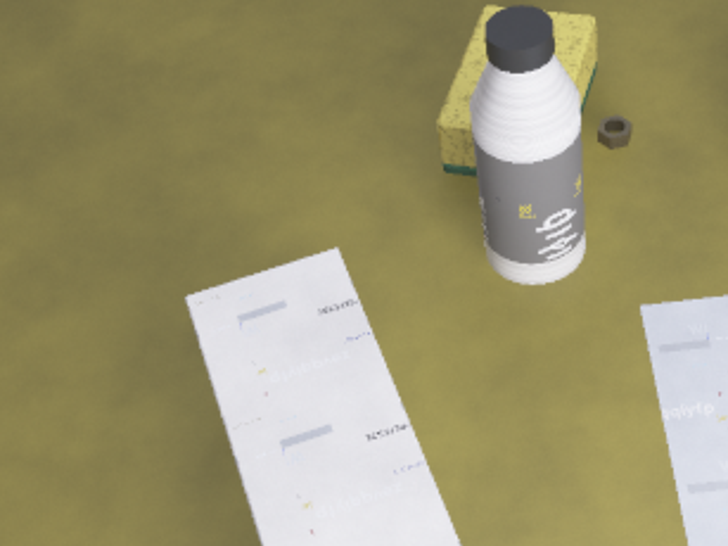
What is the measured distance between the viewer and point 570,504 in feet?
2.151

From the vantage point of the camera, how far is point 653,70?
833 millimetres

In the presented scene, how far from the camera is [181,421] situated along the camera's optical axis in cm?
71.6

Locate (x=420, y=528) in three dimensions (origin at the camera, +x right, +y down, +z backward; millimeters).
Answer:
(22, 98, -575)

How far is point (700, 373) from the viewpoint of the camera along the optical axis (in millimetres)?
692

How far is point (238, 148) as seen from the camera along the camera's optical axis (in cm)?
83.7

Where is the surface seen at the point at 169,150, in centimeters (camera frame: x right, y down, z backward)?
(-10.8, -6.8, -84.4)

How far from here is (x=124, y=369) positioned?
0.743 meters

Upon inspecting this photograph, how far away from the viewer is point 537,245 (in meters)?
0.721

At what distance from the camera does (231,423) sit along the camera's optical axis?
621 mm

